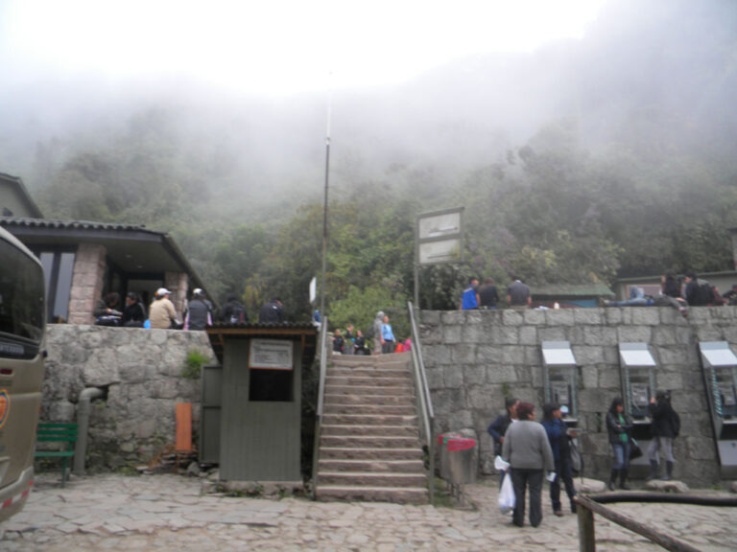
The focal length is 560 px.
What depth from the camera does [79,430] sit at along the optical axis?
8555mm

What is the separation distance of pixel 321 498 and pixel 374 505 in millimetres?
725

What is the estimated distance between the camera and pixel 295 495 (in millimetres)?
7734

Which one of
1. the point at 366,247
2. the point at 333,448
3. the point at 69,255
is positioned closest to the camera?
the point at 333,448

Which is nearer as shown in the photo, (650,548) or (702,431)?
(650,548)

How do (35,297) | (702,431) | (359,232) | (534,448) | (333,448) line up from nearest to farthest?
(35,297)
(534,448)
(333,448)
(702,431)
(359,232)

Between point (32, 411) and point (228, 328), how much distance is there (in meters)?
3.15

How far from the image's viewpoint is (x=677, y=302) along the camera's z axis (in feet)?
35.2

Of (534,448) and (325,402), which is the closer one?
(534,448)

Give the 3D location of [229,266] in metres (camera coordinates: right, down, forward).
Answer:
(-10.21, -0.67, 41.50)

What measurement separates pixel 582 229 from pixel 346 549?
3527cm

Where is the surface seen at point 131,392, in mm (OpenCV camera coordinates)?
(-3985, 1964, 9500)

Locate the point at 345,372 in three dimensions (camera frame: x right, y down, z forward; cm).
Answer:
(-42, 180, 1050)

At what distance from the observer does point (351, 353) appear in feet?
52.4

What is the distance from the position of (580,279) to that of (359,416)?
2437 cm

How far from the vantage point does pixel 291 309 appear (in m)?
31.2

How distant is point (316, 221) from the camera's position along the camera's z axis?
104ft

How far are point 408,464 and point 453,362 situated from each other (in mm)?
2842

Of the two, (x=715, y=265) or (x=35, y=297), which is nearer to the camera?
(x=35, y=297)

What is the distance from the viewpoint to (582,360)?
10508 millimetres

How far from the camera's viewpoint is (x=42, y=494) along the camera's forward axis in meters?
7.22

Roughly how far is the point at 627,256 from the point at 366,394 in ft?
111

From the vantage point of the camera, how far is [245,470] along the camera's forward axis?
7875mm
